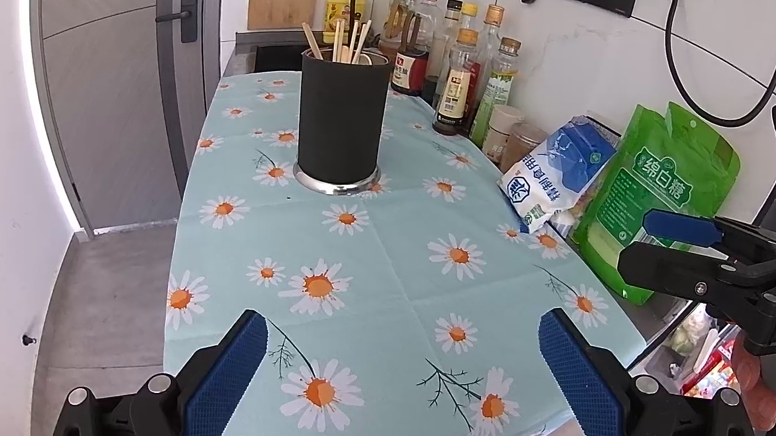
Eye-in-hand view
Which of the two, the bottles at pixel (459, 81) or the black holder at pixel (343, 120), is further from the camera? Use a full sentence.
Between the bottles at pixel (459, 81) and the black holder at pixel (343, 120), the one lying at greater depth is the bottles.

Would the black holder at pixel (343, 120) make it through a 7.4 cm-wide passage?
No.

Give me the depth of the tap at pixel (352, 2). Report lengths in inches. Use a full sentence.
The depth of the tap at pixel (352, 2) is 39.8 in.

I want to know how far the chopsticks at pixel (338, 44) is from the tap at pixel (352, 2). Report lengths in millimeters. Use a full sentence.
The tap at pixel (352, 2) lies at a distance from the chopsticks at pixel (338, 44) of about 820 mm.

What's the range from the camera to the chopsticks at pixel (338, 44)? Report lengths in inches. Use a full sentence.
The chopsticks at pixel (338, 44) lies at roughly 15.5 in from the camera.

